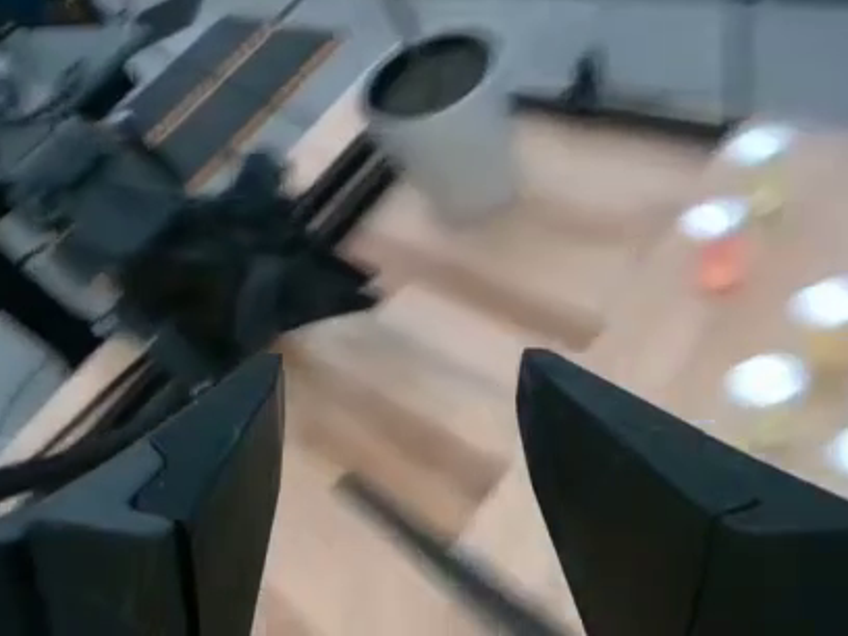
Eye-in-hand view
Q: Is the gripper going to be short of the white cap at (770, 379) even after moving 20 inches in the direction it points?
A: No.
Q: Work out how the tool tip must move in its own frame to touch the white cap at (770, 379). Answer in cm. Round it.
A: Move the gripper 20 centimetres to the right, 12 centimetres down and 20 centimetres forward.
